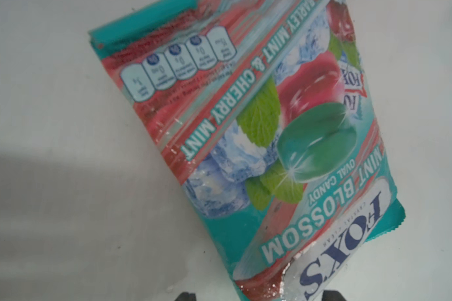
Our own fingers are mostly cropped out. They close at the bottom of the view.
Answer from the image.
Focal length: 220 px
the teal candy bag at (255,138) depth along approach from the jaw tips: 0.018 meters
